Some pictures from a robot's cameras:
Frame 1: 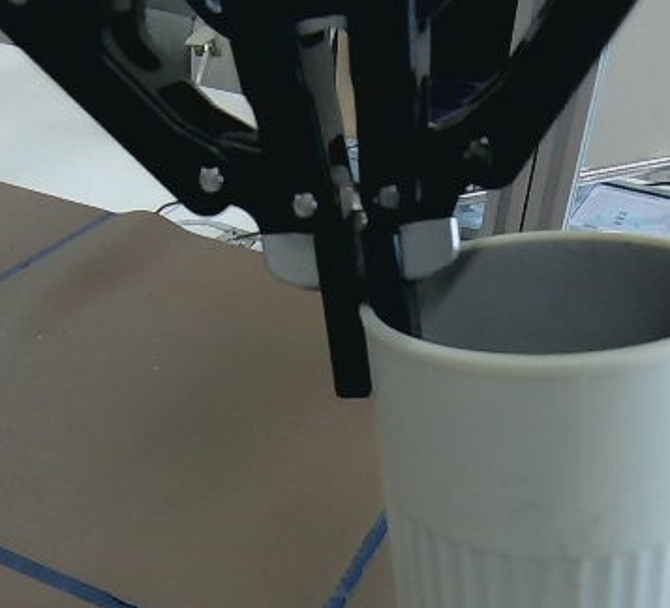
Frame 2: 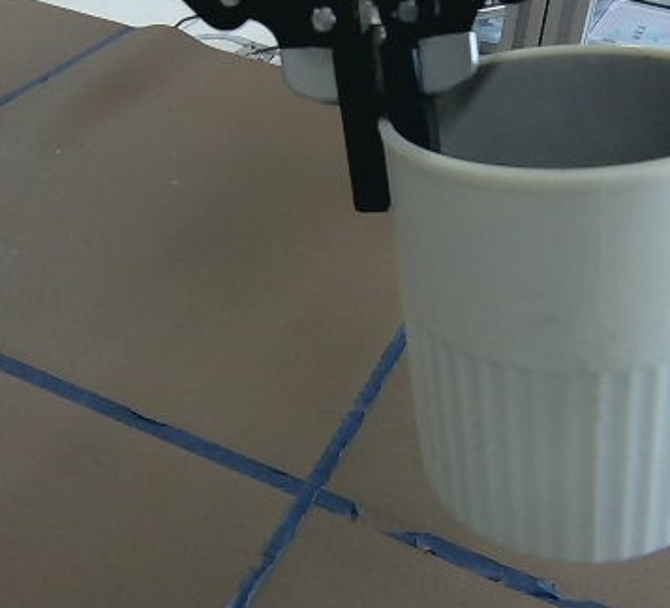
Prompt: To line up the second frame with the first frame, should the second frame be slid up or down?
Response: Down

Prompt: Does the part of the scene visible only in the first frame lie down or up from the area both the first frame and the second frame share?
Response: Up

